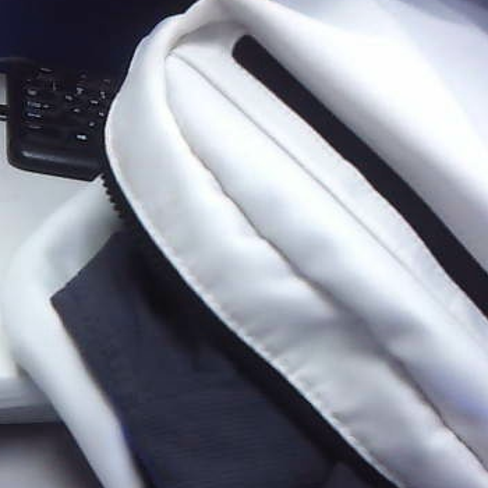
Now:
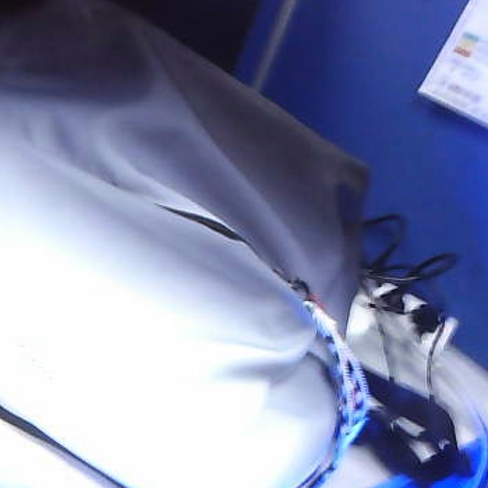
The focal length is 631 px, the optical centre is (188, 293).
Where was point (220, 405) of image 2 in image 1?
out of view
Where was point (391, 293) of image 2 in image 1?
out of view
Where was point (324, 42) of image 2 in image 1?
out of view
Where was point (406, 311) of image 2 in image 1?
out of view
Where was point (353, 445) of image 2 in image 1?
out of view
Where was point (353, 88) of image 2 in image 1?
out of view
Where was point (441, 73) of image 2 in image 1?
out of view
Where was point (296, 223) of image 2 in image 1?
out of view
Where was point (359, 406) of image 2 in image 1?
out of view
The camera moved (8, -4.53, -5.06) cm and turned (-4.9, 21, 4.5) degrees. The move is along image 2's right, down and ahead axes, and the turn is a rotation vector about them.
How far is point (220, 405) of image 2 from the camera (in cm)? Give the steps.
Same point in image 1: out of view, so can't triangulate
Estimated depth ~ 36.3 cm
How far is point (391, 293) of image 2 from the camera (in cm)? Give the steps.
Same point in image 1: out of view, so can't triangulate
Estimated depth ~ 75.4 cm
